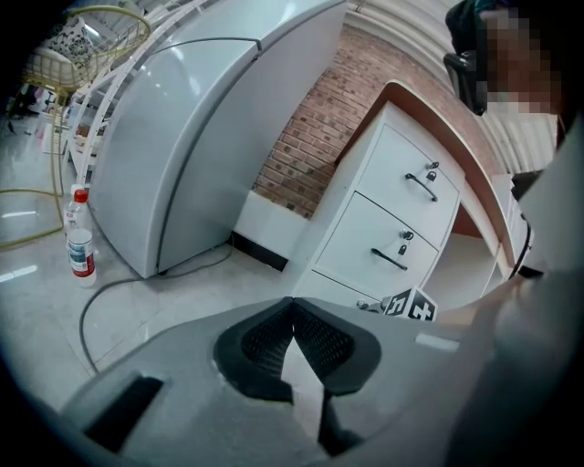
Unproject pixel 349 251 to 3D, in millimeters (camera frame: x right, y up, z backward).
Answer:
(121, -45, -279)

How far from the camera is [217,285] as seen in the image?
1.483 ft

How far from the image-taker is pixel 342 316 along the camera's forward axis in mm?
73

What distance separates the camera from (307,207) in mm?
815

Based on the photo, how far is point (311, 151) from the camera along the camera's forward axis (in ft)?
2.512

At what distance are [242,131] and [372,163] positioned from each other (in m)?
0.409

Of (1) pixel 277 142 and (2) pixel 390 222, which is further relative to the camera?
(1) pixel 277 142

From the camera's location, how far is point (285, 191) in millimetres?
805

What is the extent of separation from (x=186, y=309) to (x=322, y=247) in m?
0.396

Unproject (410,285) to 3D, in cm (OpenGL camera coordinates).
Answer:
(30.8, -14.4, -28.1)

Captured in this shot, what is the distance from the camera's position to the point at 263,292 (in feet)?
1.824

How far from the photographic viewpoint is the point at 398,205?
0.851 feet

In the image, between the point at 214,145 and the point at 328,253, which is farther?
the point at 214,145

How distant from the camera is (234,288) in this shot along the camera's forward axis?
0.488 meters

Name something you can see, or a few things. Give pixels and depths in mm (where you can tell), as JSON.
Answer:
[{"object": "grey cabinet", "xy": [183, 128], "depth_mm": 193}, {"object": "floor", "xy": [163, 301]}]

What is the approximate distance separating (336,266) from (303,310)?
217mm

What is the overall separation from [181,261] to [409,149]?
29.80 inches

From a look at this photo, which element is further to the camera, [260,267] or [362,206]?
[260,267]
